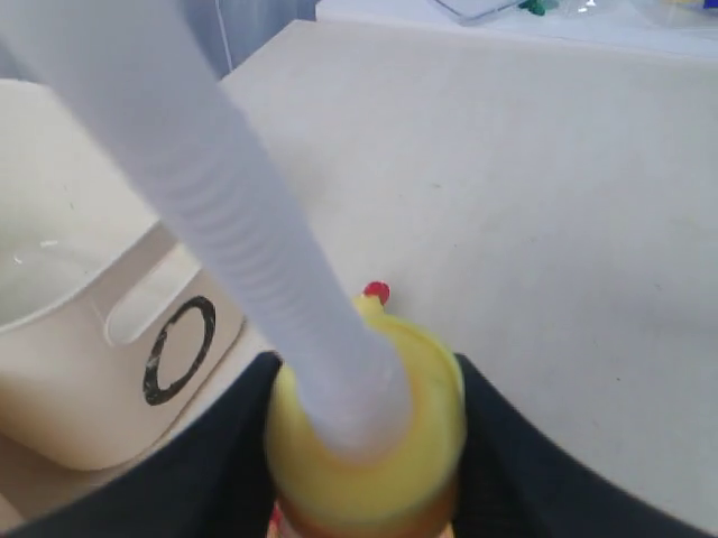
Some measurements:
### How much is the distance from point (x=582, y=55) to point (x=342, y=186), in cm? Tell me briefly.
Roughly 39.6 centimetres.

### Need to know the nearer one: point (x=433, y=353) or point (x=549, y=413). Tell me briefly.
point (x=433, y=353)

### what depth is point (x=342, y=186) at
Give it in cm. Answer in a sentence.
Its depth is about 53.0 centimetres.

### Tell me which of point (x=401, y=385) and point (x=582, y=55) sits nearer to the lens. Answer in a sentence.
The closer one is point (x=401, y=385).

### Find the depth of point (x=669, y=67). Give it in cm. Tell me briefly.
Depth: 67.0 centimetres.

